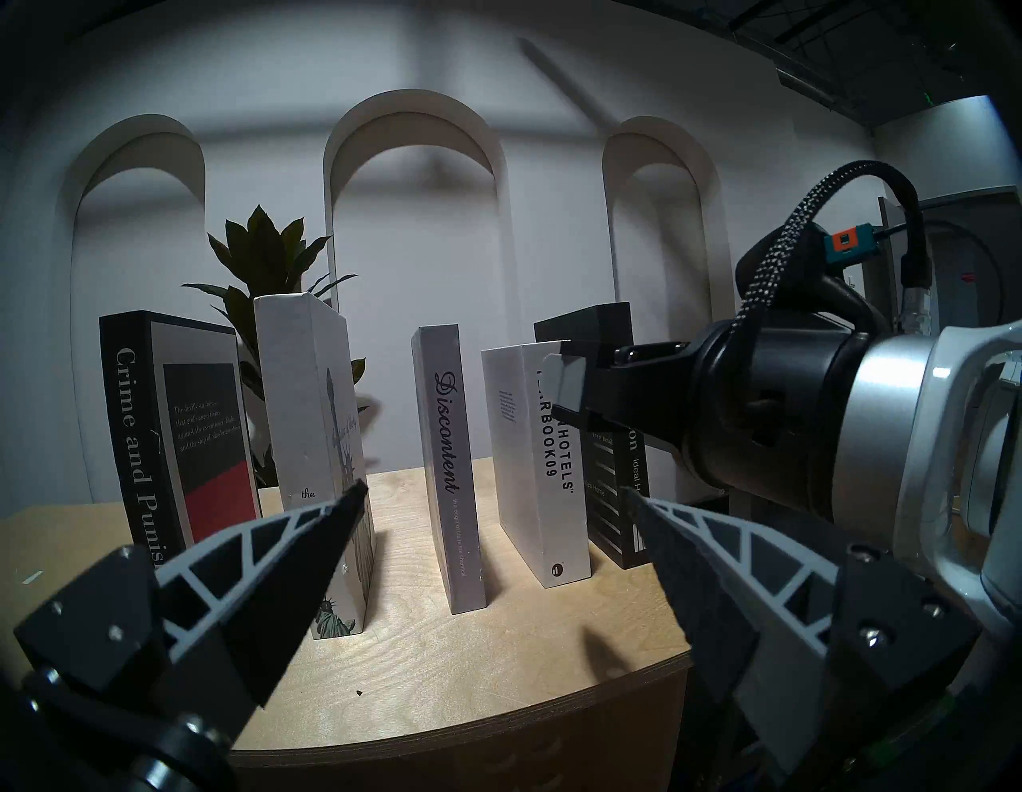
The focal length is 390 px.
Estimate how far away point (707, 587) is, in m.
0.08
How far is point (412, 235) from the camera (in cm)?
177.7
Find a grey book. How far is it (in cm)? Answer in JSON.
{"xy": [434, 345], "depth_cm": 29.4}
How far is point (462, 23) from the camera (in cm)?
158.8
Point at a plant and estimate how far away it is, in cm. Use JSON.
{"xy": [271, 260], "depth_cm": 120.0}
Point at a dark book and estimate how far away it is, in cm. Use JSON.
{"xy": [172, 378], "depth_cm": 27.0}
